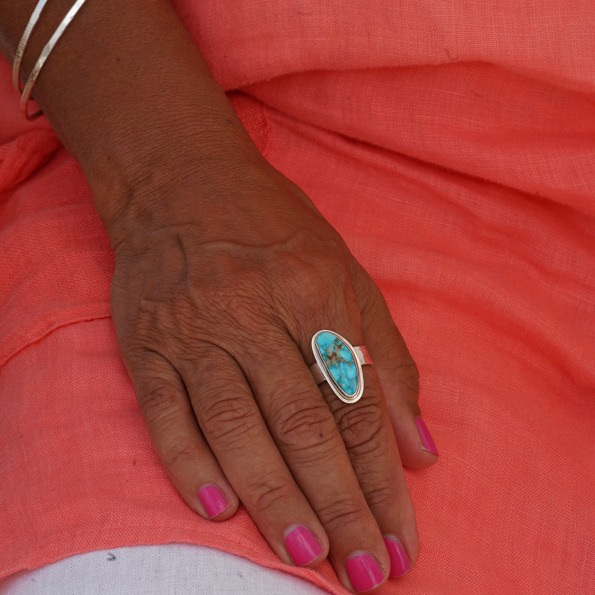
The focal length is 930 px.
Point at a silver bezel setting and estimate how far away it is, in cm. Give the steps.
Position in the image: (329, 376)
Endpoints: (319, 330), (355, 401)
Span in the image = sqrt((355 - 319)^2 + (401 - 330)^2) = 80 px
Physical span: about 2.7 cm
Distance = focal length * physical span / span in the image = 930 * 2.7 / 80 = 31.4 cm
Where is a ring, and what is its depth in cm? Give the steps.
Position in the image: (339, 365)
Endpoints: (319, 330), (359, 399)
Span in the image = sqrt((359 - 319)^2 + (399 - 330)^2) = 80 px
Physical span: about 2.7 cm
Distance = focal length * physical span / span in the image = 930 * 2.7 / 80 = 31.4 cm
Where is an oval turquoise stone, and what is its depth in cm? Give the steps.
Position in the image: (338, 362)
Endpoints: (323, 332), (354, 393)
Span in the image = sqrt((354 - 323)^2 + (393 - 332)^2) = 68 px
Physical span: about 2.4 cm
Distance = focal length * physical span / span in the image = 930 * 2.4 / 68 = 32.8 cm
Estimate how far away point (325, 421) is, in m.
0.31
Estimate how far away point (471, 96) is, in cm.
37.7
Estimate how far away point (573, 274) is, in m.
0.40
